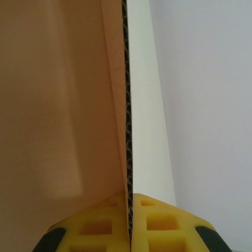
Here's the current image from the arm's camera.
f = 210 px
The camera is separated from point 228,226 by 55 cm.
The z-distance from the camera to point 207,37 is 40 cm.
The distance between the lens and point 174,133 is 49 cm.
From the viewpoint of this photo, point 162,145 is 45 cm away.
